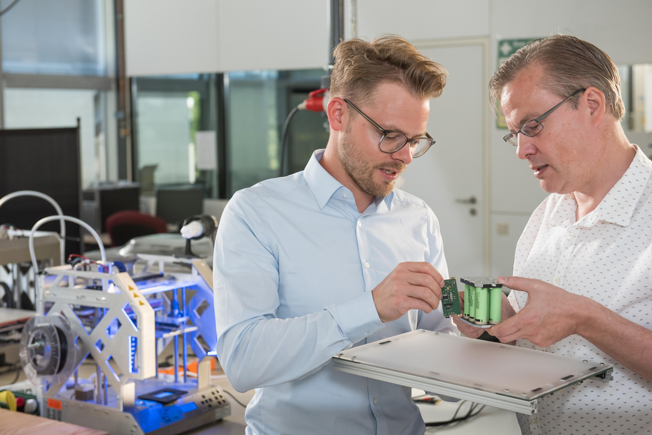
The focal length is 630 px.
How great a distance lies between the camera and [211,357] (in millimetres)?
1877

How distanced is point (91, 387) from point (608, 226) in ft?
4.34

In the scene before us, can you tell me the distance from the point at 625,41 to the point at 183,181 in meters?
3.60

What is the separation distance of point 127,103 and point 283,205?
4873mm

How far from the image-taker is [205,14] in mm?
5168

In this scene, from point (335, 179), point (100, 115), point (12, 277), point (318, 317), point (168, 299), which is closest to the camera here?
point (318, 317)

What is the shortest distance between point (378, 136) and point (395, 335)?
1.36 feet

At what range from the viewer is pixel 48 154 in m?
2.76

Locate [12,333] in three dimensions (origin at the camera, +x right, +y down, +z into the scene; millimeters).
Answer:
(-1077, 400, 2166)

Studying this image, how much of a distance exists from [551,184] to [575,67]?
0.75 ft

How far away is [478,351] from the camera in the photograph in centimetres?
109

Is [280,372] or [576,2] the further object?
[576,2]

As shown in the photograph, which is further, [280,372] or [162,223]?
[162,223]

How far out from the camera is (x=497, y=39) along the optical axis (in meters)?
4.12

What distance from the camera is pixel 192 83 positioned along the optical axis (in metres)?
5.40

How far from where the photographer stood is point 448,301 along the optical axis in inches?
43.1

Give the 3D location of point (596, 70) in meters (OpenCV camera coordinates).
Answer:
(0.51, -0.28, 1.19)

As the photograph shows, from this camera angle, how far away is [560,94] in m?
1.19

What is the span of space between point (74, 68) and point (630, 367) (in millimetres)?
5321

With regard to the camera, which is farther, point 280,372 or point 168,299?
point 168,299

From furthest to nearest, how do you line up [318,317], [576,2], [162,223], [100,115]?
[100,115], [162,223], [576,2], [318,317]

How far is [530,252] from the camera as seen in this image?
1411 mm

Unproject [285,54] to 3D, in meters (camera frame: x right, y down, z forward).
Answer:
(-0.31, -1.26, 4.86)
